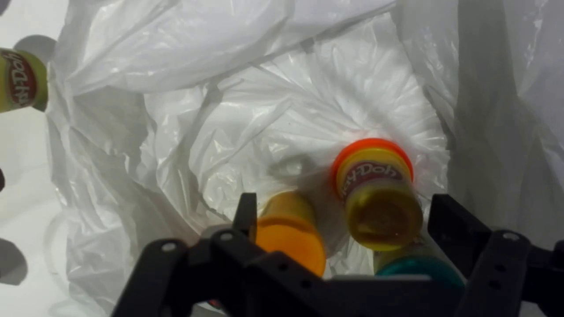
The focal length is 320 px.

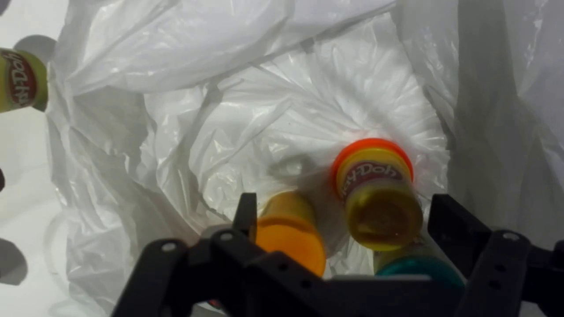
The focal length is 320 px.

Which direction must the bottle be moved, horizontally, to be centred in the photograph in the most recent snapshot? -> right
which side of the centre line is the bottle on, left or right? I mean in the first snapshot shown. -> left
